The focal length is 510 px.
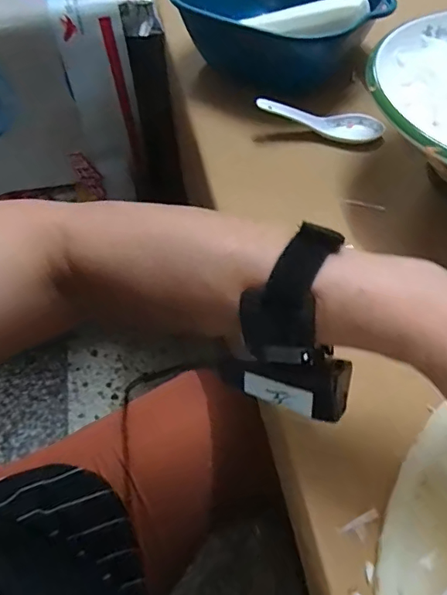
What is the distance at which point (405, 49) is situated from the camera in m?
0.421

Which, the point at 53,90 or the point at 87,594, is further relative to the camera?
the point at 53,90

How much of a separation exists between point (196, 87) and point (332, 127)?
0.513 ft

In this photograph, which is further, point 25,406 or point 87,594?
point 25,406

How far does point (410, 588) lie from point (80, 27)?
0.655 metres

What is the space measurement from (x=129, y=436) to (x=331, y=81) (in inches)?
16.40

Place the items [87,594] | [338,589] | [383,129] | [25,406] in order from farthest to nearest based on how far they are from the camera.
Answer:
[25,406]
[383,129]
[87,594]
[338,589]

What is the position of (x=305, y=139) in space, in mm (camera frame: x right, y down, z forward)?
(81, -156, 481)

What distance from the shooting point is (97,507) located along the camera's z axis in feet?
1.525

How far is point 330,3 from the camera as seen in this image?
0.474 metres

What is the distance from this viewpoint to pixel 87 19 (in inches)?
24.12

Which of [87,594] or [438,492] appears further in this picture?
[87,594]

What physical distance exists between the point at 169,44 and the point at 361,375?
482 mm

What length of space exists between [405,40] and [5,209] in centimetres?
36.4

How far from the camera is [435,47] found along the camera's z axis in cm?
42.2

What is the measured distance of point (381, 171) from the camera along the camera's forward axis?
451 millimetres

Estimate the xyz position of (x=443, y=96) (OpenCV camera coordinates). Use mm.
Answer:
(171, -157, 369)

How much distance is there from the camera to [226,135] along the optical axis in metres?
0.493

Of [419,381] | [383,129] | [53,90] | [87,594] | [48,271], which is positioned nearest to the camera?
[48,271]

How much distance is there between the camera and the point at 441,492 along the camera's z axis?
0.296 m

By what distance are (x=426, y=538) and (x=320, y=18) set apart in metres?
0.451

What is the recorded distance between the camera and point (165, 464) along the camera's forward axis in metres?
0.483

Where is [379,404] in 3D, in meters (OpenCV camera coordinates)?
(0.102, 0.067, 0.331)
